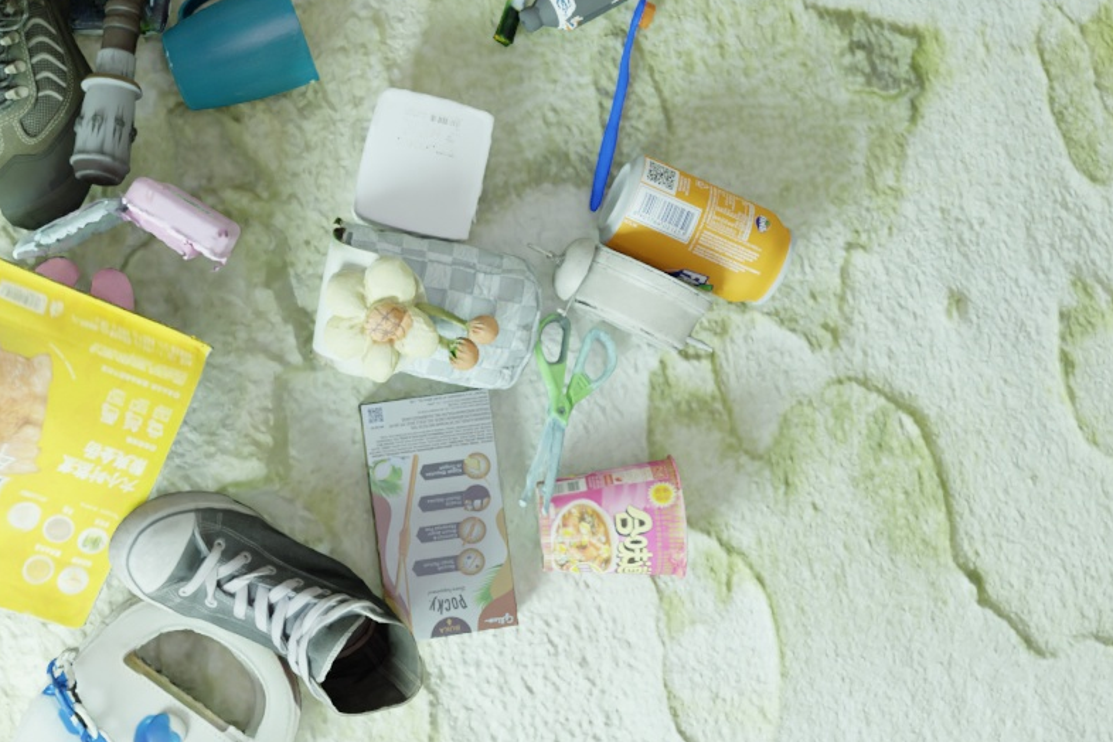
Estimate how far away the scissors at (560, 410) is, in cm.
101.4
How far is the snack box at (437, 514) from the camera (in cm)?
102.3
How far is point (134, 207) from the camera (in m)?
0.89
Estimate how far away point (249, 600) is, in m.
0.87
